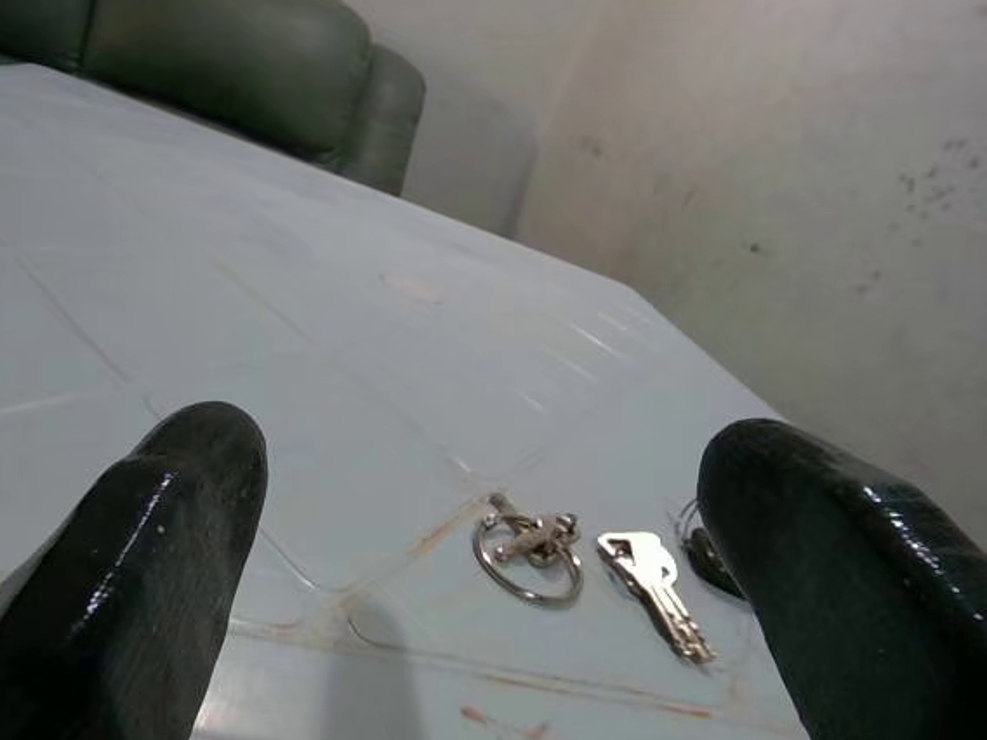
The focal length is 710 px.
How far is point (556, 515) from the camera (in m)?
0.284
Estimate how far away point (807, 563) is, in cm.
7.9
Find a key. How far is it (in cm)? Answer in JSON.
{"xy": [645, 567], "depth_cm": 28.1}
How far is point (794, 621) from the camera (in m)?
0.081
